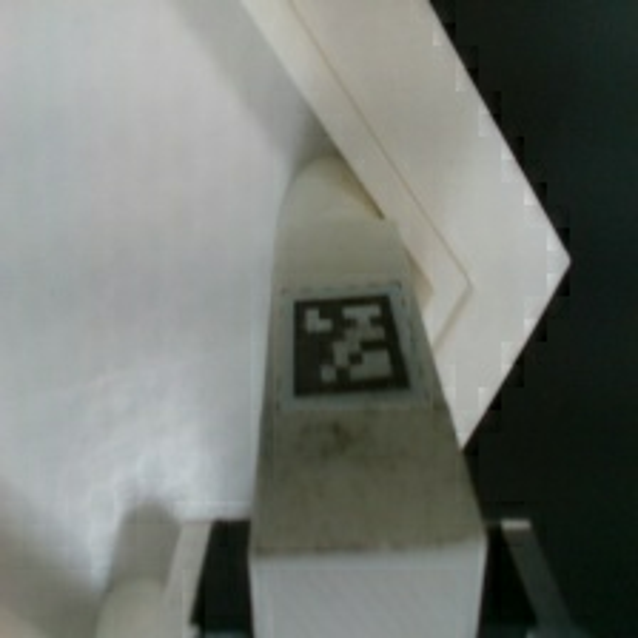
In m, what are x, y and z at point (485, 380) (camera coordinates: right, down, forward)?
(0.048, 0.011, 0.133)

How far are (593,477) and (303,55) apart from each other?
156 millimetres

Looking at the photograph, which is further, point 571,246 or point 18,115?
point 571,246

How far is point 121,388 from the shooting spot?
0.150 metres

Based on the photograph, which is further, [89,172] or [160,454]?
[160,454]

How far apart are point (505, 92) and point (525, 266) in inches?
1.35

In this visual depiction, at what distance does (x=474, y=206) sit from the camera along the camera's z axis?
11.8 centimetres

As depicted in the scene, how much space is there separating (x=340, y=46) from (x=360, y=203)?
2.5 cm

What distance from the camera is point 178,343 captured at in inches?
5.82

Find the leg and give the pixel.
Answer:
(348, 348)

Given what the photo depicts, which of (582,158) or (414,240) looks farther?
(582,158)

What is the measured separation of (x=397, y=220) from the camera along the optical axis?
0.385 ft

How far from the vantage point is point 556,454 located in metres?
0.179

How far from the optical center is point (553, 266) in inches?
4.95

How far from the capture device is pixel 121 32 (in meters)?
0.123

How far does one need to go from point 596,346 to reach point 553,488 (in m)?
0.037

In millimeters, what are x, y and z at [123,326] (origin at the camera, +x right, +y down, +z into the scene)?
(-64, 2, 144)

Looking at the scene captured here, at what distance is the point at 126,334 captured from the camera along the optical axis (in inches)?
5.72
